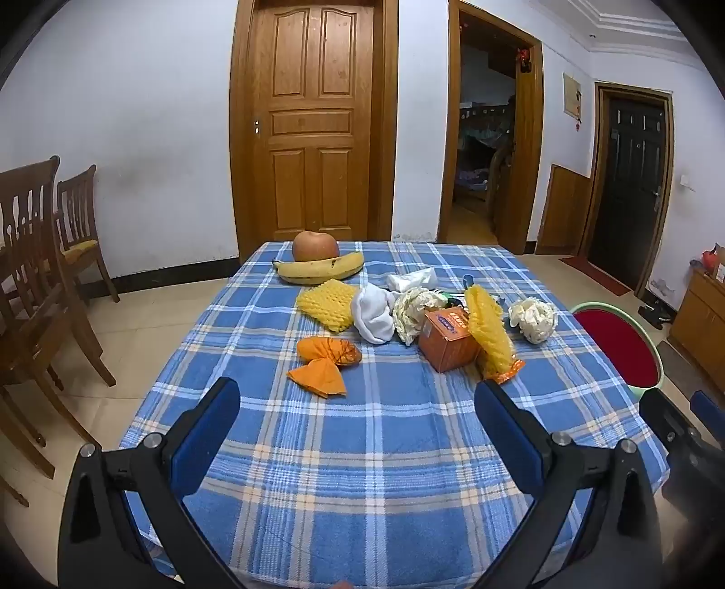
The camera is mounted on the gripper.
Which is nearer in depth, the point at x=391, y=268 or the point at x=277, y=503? point at x=277, y=503
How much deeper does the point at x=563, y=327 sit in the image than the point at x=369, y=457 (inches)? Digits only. 5.5
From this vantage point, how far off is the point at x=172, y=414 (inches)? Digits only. 7.7
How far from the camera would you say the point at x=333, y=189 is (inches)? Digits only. 69.8
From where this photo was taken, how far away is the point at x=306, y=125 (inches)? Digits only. 59.7
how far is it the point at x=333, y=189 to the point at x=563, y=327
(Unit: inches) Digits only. 67.5
